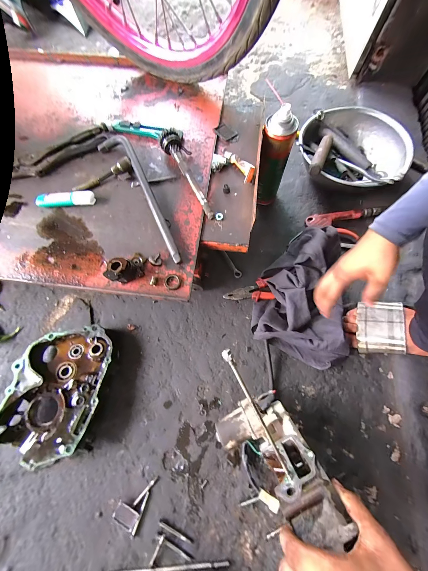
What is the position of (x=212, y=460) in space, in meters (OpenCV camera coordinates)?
(-0.003, 0.338, 0.418)

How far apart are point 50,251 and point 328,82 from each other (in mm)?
1020

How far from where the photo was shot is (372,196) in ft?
1.96

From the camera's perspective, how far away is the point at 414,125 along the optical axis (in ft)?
2.21

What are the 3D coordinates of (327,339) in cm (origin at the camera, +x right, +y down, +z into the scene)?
(22.6, 10.7, 42.9)

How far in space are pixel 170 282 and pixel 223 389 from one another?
0.859ft

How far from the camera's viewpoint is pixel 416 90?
0.72 meters

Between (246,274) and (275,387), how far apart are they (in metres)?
0.26

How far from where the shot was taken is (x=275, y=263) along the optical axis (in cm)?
53.3

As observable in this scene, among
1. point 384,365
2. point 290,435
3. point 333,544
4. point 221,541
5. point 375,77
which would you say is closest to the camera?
point 333,544

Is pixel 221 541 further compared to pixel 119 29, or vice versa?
pixel 119 29

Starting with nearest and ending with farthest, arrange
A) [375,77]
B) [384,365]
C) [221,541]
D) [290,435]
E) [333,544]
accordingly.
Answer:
[333,544] < [290,435] < [221,541] < [384,365] < [375,77]

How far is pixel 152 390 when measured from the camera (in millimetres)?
460

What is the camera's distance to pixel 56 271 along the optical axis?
1.206 ft

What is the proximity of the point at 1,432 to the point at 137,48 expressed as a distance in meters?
0.83

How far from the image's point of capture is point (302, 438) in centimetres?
32.3

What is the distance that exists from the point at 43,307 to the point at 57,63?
23.96 inches

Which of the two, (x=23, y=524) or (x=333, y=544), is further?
(x=23, y=524)

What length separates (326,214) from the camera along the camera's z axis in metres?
0.55

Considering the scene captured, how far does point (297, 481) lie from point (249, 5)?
0.69 meters

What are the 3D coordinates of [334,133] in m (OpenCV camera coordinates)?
(0.330, -0.416, 0.591)

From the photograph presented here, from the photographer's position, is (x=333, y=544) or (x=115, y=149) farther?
(x=115, y=149)

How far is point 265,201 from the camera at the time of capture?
1.939 ft
